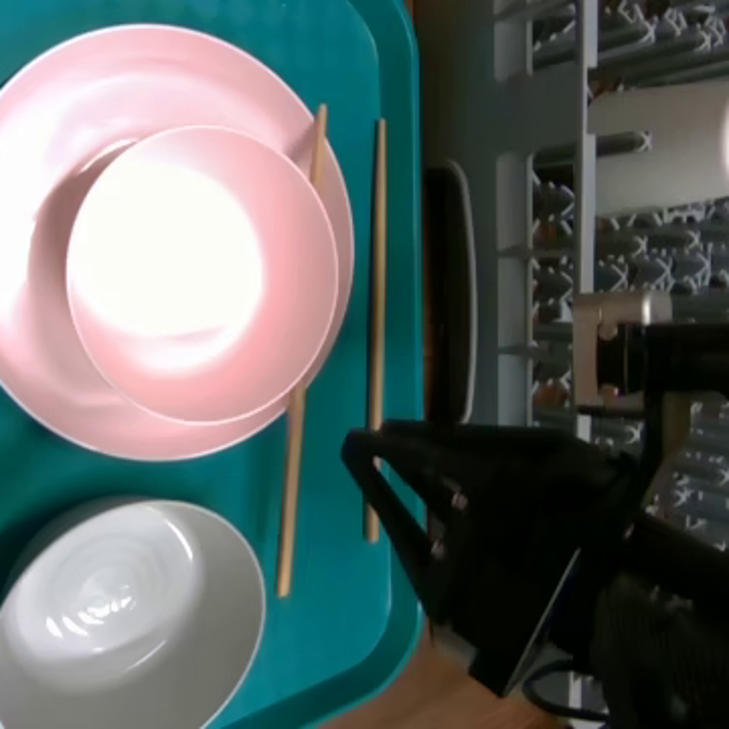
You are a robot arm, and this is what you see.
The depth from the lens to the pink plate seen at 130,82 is 28.0cm.
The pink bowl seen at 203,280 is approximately 11.6cm in width.
